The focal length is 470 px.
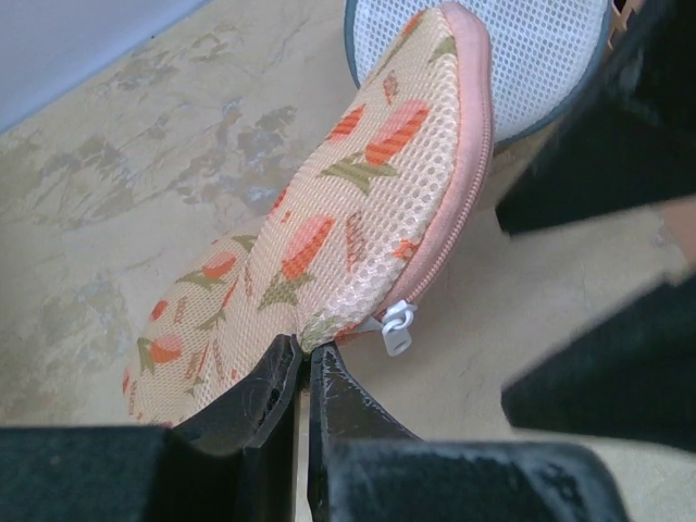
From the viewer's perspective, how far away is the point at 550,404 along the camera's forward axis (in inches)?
3.63

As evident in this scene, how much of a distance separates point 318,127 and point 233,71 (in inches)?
4.56

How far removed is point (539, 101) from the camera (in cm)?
30.7

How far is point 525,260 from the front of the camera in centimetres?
33.1

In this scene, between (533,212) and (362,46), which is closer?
(533,212)

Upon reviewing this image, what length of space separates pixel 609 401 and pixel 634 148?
0.074 m

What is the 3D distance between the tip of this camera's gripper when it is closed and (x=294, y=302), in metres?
0.013

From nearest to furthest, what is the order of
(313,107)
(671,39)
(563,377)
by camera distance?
1. (563,377)
2. (671,39)
3. (313,107)

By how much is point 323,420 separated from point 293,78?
402mm

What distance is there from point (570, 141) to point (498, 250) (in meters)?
0.214

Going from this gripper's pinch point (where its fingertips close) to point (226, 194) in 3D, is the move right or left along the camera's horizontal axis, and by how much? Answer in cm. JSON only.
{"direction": "left", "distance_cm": 9.0}

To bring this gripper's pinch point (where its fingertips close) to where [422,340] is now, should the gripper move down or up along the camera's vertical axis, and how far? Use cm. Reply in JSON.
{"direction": "down", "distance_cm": 2.9}

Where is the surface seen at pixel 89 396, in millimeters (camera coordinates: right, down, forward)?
(-195, 102, 343)

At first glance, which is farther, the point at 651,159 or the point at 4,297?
the point at 4,297

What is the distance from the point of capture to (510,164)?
0.359m

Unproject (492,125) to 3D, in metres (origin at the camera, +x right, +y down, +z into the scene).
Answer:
(0.038, -0.036, 0.126)

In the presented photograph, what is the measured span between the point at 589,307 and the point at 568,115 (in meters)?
0.219

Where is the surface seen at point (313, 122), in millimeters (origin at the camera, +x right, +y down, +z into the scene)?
(-30, -120, 405)

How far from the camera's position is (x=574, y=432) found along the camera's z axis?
0.317 ft

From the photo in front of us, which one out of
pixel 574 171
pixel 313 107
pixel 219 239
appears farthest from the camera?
pixel 313 107

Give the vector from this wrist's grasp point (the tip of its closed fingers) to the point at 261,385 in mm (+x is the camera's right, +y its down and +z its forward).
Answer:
(-6, 1, -51)

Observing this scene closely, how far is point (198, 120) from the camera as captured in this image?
428mm

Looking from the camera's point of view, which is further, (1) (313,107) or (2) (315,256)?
(1) (313,107)

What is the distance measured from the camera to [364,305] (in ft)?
0.393

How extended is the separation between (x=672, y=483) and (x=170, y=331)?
31.6 cm

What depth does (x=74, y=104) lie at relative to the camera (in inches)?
18.28

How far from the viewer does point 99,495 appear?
0.030 meters
